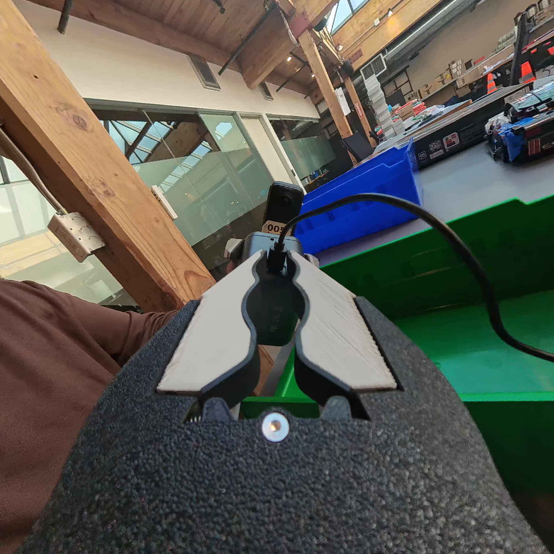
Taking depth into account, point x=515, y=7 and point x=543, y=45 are 11 feet apart.
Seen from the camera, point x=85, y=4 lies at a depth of 7 feet.
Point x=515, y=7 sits 14 feet from the camera.
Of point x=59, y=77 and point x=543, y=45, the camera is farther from point x=543, y=45.
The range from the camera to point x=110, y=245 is 2 feet.
